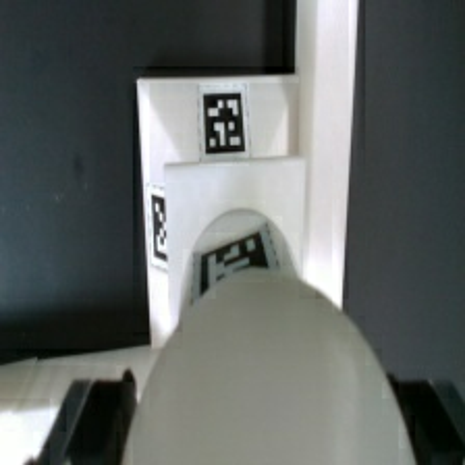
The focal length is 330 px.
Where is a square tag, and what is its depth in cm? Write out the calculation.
Pixel: (223, 108)
Endpoints: (200, 122), (248, 122)
Size in the image = 248 − 200 = 48 px
Real size ≈ 2.4 cm
Distance = focal length × real size / size in the image = 330 × 2.4 / 48 = 16.5 cm
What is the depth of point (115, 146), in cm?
17.6
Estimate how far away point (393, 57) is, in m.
0.19
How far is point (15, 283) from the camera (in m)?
0.18
